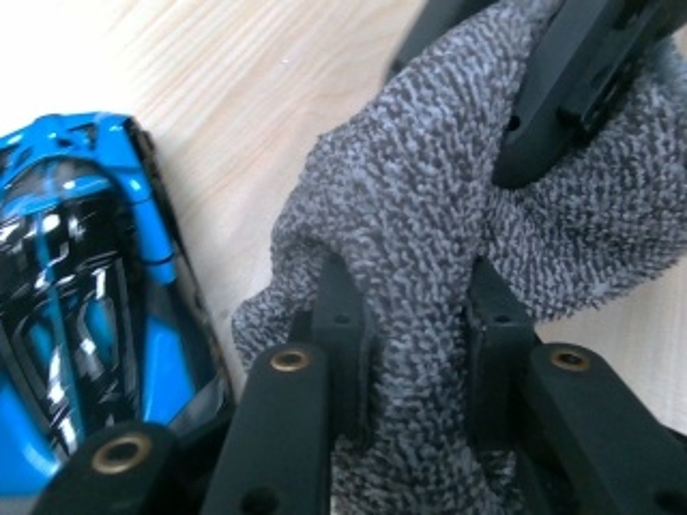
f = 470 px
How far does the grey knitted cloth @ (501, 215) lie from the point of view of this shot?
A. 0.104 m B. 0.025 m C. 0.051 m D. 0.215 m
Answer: A
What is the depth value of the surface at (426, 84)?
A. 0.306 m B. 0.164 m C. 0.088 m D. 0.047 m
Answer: C
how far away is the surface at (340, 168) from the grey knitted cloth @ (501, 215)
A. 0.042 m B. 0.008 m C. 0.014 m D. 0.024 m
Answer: A
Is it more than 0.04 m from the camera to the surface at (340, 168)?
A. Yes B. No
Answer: A
